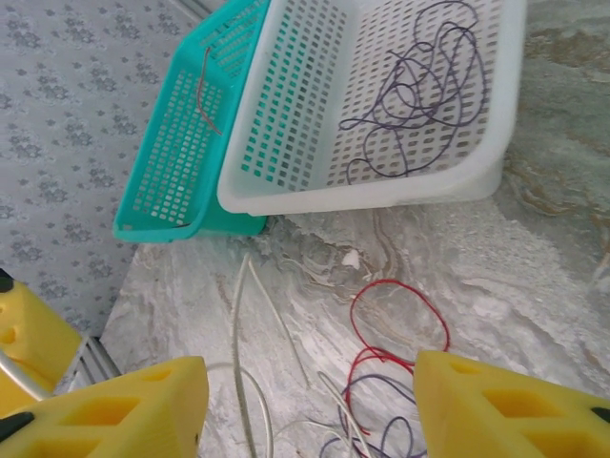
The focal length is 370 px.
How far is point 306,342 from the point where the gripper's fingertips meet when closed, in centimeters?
28.0

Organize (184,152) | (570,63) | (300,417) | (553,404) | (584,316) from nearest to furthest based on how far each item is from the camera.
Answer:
(553,404), (584,316), (570,63), (300,417), (184,152)

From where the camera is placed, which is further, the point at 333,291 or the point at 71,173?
the point at 71,173

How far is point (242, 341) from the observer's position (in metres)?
0.428

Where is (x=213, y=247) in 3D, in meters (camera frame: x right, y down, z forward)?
(-0.135, 0.026, 0.539)

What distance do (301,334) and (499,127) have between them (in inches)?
10.37

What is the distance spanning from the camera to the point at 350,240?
367 mm

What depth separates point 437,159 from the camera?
1.054ft

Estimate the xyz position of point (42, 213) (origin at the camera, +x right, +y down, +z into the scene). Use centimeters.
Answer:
(-48.2, -3.0, 67.3)

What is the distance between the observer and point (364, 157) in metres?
0.381

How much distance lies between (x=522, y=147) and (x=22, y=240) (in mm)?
778

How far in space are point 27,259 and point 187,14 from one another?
581 mm

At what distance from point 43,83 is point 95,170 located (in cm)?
16.7

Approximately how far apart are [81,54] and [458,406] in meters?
0.831

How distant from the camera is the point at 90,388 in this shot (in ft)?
0.240

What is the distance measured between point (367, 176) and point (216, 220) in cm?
16.5

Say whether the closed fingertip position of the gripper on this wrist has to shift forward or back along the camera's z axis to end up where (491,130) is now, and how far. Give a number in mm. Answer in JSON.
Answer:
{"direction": "forward", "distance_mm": 94}

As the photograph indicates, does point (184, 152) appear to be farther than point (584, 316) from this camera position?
Yes

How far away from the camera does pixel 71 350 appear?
13.3 centimetres

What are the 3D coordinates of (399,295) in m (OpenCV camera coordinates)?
(0.078, 0.055, 0.312)

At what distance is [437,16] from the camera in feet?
1.228

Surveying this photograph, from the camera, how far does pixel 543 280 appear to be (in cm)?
24.3

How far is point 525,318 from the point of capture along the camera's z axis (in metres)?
0.243

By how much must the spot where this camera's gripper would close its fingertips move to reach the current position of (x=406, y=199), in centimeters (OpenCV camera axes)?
(5.7, -5.2, 12.1)

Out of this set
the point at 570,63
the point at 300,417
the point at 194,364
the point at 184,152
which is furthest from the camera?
the point at 184,152

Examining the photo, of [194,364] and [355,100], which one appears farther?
[355,100]

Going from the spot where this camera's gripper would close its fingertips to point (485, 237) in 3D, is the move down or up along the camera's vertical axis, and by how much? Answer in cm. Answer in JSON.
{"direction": "up", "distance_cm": 3.0}
